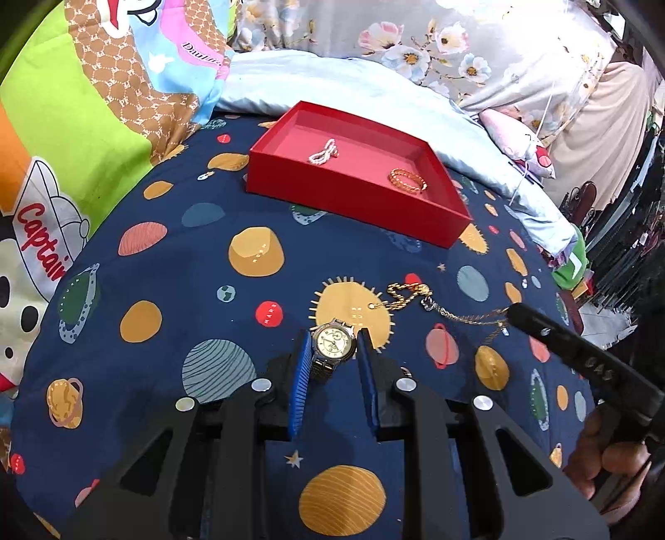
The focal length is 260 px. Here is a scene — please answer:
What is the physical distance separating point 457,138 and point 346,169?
1.623 feet

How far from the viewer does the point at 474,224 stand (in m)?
0.358

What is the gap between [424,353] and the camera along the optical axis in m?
0.191

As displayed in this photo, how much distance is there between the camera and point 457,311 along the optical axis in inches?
9.01

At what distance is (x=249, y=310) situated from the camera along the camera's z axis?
17.2 centimetres

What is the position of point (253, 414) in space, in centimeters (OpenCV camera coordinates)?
(-2.3, 4.2, 6.4)

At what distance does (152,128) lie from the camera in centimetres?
22.7

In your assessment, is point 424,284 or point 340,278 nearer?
point 340,278

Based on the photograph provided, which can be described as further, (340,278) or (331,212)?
(331,212)

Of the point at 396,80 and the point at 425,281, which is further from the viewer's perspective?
the point at 396,80

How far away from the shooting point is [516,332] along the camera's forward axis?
236 mm

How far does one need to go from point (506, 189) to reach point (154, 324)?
27.97 inches

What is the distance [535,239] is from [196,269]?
2.598 ft

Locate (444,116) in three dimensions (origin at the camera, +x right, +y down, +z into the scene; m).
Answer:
(0.448, -0.612, 0.818)

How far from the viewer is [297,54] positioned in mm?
773

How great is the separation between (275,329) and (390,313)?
0.311 feet

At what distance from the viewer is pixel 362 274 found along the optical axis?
22.3 cm

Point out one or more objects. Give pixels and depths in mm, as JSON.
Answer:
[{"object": "watch", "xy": [335, 344], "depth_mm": 124}]
